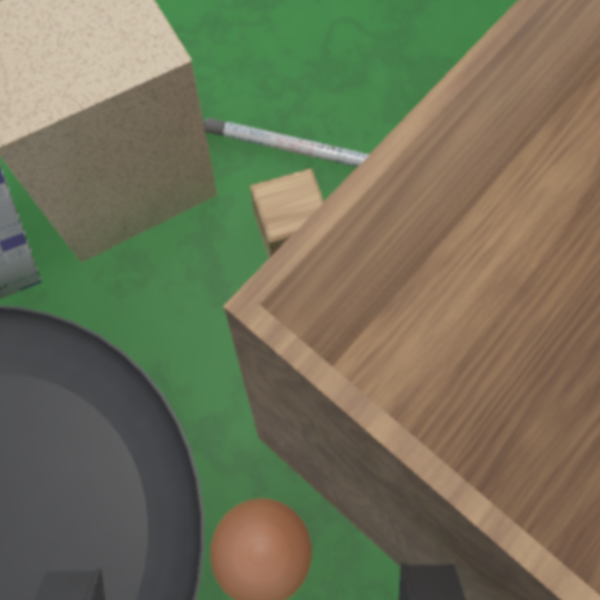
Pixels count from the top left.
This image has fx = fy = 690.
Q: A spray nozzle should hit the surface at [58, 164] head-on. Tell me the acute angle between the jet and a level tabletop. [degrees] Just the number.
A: 0
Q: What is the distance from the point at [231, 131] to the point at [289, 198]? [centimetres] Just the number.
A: 6.6
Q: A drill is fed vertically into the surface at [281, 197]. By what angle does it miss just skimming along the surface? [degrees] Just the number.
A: 90
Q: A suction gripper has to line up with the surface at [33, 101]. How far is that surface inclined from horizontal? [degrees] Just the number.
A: 0
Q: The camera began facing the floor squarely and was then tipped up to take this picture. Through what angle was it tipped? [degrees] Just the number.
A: 18
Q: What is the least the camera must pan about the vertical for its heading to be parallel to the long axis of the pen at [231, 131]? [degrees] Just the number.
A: 80
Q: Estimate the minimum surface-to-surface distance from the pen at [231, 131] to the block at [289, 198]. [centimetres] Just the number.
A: 2.2
